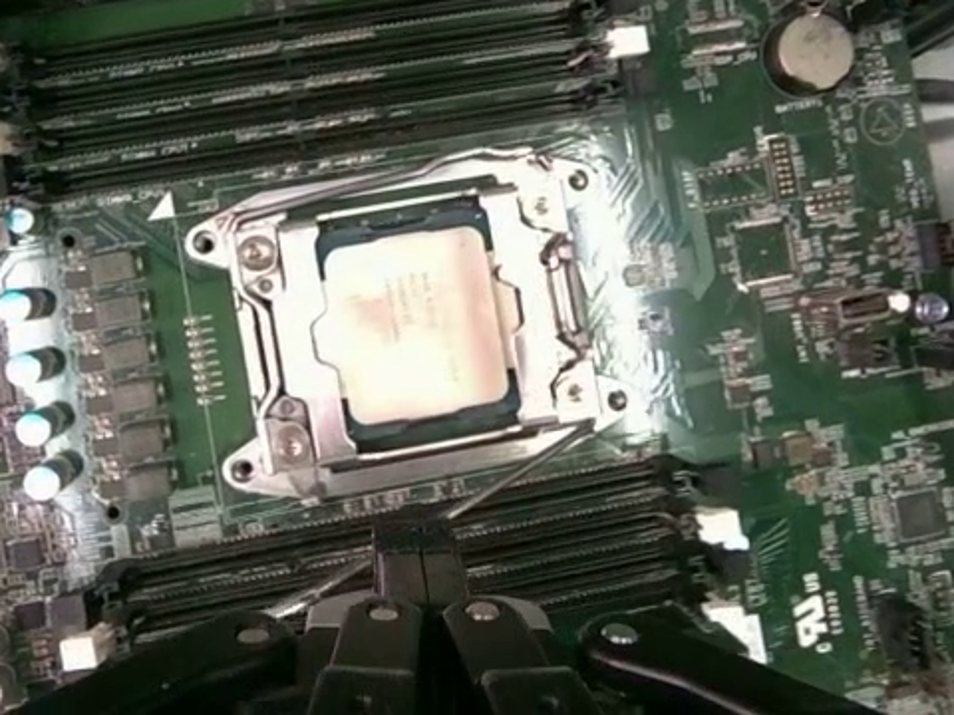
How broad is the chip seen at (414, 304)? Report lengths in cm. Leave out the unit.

4.4

